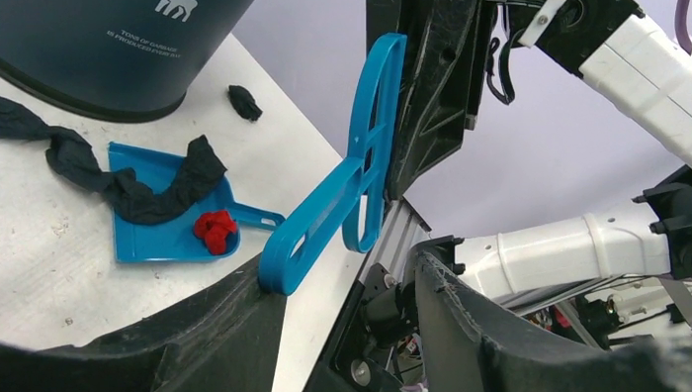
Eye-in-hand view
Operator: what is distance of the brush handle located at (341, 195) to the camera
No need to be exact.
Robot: Around 16 cm.
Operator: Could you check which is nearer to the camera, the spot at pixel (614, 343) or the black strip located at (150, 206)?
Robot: The black strip located at (150, 206).
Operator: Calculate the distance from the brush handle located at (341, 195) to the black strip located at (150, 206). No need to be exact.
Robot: Around 29 cm.
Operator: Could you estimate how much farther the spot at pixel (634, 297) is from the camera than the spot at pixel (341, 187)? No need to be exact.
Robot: Around 110 cm.
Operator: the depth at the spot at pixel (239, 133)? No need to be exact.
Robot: Around 57 cm.
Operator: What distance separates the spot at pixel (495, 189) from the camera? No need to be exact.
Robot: Around 73 cm.
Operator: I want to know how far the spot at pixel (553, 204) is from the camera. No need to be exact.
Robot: Around 71 cm.
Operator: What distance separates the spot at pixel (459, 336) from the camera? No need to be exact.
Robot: Around 8 cm.
